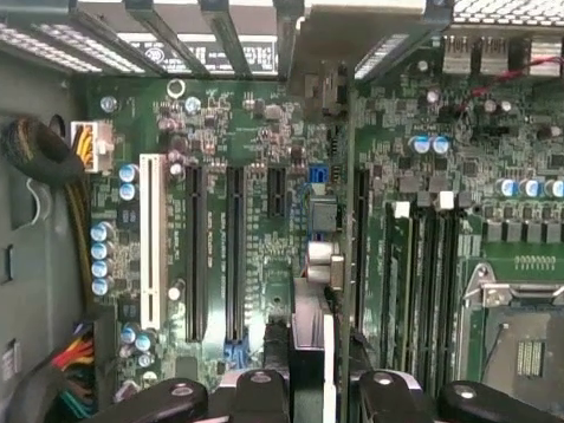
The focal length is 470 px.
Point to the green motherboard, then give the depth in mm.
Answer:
[257,144], 235 mm

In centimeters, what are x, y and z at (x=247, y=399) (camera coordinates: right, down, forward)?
(-0.7, 3.9, 9.7)

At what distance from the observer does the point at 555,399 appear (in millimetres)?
249

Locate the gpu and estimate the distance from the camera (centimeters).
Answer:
[313, 316], 13.1 centimeters

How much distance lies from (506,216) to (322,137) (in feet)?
0.341

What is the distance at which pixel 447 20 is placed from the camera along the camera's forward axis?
0.404ft

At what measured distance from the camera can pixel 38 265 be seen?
205mm

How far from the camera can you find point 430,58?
221mm

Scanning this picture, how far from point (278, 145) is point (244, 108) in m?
0.025

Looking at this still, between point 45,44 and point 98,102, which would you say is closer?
point 45,44

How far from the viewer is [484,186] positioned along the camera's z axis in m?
0.237

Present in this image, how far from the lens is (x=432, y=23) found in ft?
0.409

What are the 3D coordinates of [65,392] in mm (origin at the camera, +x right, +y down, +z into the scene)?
(-94, 79, 205)

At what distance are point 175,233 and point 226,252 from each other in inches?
1.09

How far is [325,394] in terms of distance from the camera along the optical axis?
0.119m

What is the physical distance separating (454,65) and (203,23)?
0.128 meters

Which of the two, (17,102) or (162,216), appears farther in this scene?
(162,216)

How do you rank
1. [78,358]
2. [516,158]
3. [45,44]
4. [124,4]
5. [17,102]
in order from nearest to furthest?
[124,4]
[45,44]
[17,102]
[78,358]
[516,158]

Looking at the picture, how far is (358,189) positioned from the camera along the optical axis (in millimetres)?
233
